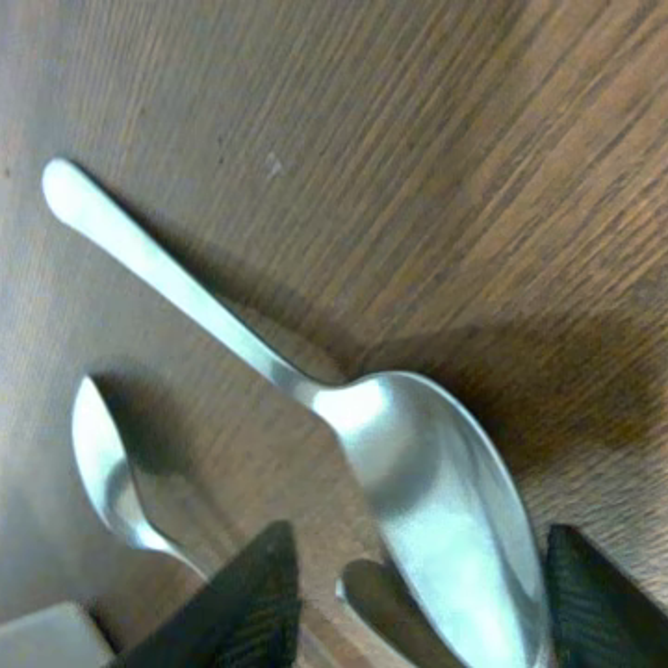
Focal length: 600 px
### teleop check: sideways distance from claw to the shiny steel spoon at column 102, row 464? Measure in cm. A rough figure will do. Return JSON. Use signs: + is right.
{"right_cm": -10}

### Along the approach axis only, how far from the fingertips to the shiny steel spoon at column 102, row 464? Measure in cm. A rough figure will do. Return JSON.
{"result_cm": 8}

